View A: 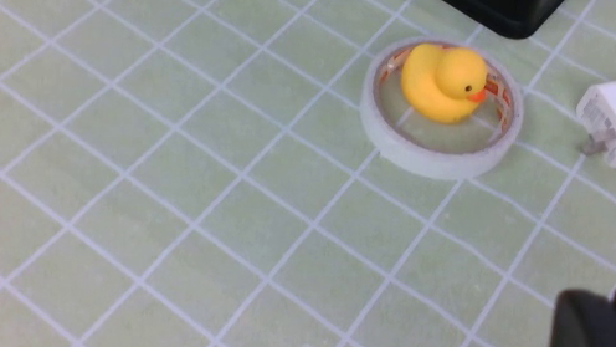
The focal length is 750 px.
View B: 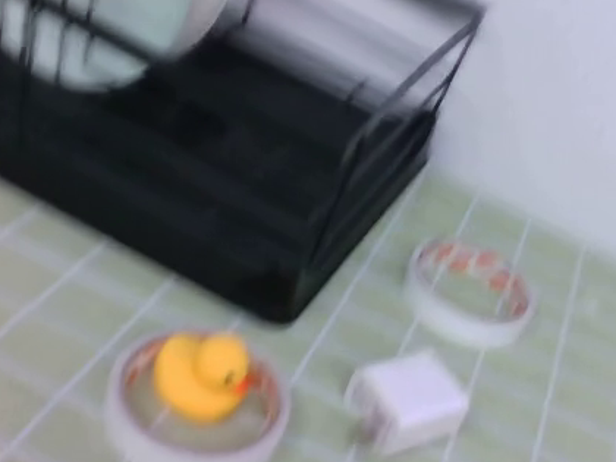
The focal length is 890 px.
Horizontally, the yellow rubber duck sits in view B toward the left.
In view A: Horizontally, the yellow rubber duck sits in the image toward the right.
